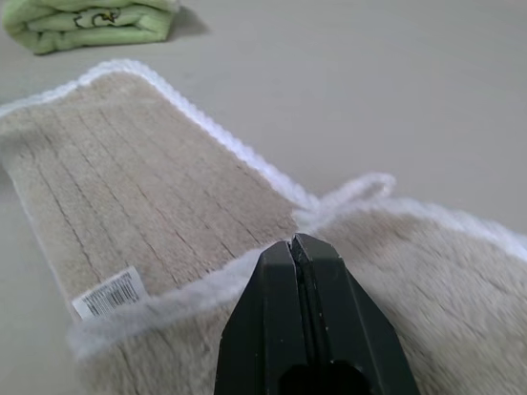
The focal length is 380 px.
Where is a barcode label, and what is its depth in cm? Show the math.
Pixel: (109, 291)
Endpoints: (78, 314), (140, 280)
Span in the image = sqrt((140 - 78)^2 + (314 - 280)^2) = 71 px
True span: about 2.1 cm
Distance from the camera = focal length * true span / span in the image = 380 * 2.1 / 71 = 11.2 cm
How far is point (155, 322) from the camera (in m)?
0.100
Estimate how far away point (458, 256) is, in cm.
10.1
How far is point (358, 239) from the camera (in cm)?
11.4
